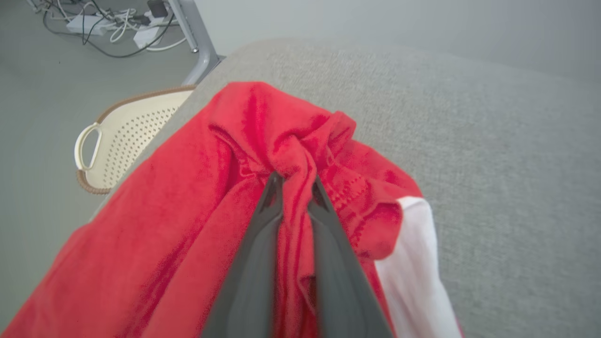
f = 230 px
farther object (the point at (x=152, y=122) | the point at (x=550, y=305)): point at (x=152, y=122)
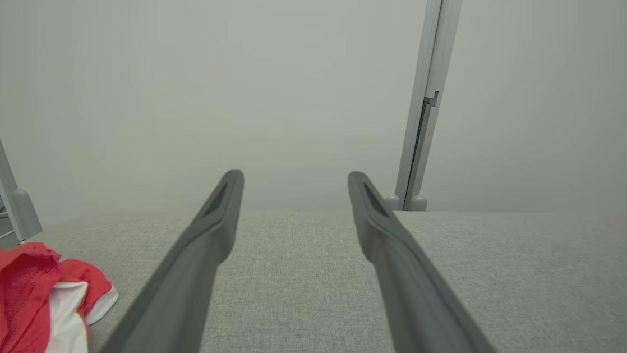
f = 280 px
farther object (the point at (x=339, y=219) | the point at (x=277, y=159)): point at (x=277, y=159)
